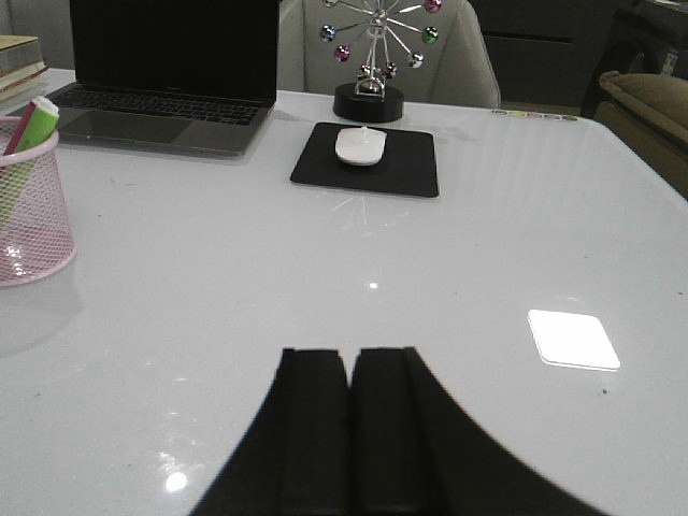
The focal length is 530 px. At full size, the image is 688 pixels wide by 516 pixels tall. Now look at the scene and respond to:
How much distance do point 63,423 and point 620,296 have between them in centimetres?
41.2

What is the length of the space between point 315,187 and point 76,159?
0.871 feet

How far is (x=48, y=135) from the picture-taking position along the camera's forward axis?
0.39m

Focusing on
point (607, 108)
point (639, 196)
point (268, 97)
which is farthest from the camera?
point (607, 108)

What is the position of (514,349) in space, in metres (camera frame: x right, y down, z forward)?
(0.122, 0.073, 0.372)

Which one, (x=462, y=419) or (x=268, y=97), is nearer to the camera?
(x=462, y=419)

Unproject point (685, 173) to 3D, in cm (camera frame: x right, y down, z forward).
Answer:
(75.4, -15.8, 116.7)

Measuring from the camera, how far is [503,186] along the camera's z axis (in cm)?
61.0

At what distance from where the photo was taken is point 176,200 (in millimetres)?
523

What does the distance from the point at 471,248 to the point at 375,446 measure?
0.42 m

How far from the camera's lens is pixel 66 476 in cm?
26.7

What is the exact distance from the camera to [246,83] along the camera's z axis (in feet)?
2.58

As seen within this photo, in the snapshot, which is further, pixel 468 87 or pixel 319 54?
pixel 319 54

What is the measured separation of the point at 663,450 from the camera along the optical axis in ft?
1.01

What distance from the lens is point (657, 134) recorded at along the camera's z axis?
4.227 feet

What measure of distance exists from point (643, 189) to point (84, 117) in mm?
688

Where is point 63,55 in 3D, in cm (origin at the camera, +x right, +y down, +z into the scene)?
(-59.3, -40.9, 114.7)

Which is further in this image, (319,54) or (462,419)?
(319,54)

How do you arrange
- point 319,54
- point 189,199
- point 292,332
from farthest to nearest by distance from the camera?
point 319,54, point 189,199, point 292,332

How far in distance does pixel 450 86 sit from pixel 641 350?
2.246ft

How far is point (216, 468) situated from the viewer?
0.28 meters

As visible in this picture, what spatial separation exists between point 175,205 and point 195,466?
0.29 m

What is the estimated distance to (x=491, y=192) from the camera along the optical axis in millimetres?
591
